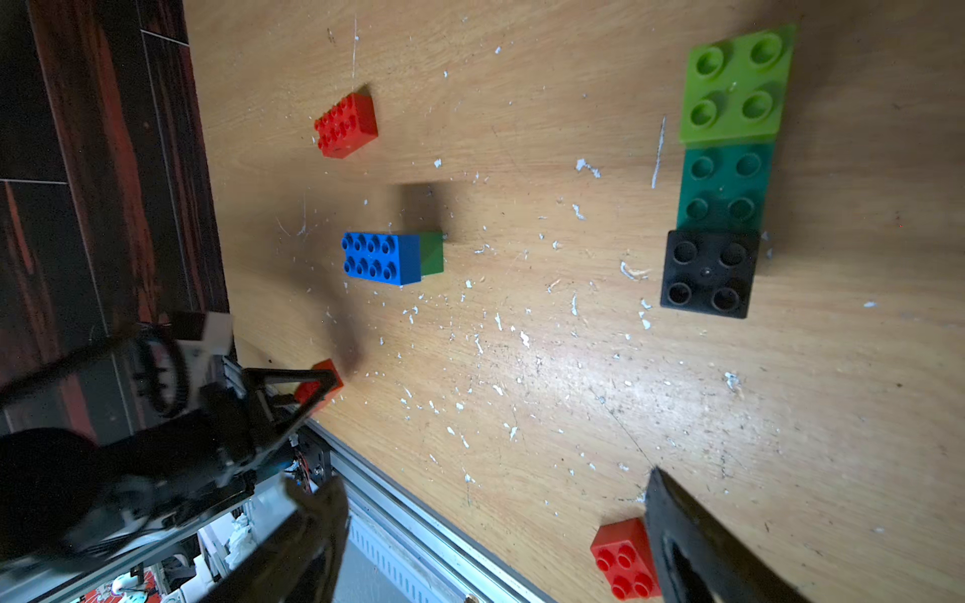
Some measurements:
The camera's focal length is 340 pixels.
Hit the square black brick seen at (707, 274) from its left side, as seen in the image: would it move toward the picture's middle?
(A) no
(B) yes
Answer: A
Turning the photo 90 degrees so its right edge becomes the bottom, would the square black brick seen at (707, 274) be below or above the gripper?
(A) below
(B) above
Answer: A
